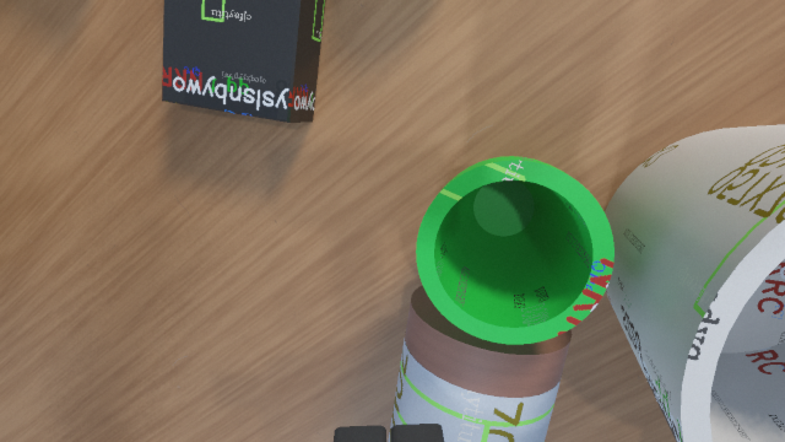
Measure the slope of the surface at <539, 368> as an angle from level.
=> 36°
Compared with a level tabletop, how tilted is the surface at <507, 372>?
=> 15°
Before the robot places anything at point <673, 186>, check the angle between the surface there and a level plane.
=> 87°
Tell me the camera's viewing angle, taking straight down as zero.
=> 18°
